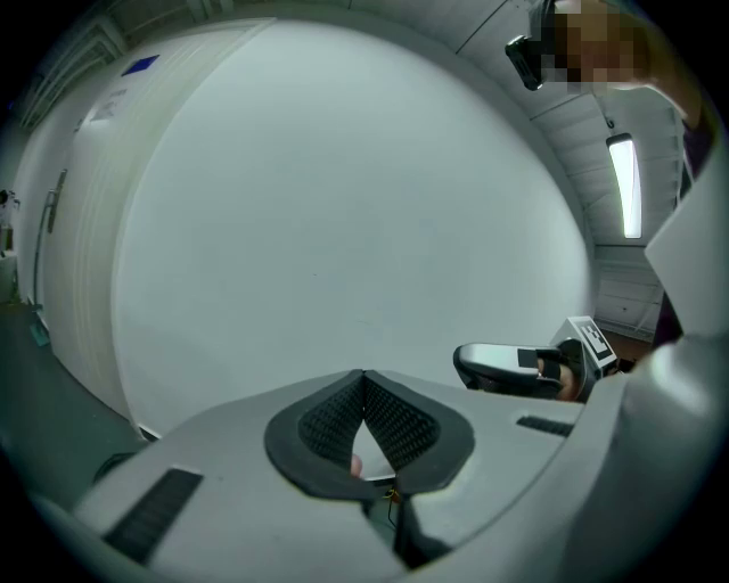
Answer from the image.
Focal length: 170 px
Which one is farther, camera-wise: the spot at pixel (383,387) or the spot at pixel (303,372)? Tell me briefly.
The spot at pixel (303,372) is more distant.
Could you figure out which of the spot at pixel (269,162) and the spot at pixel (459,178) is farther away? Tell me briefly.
I think the spot at pixel (459,178).
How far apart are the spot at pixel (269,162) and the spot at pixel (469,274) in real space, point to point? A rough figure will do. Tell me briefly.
It comes to 29 inches.
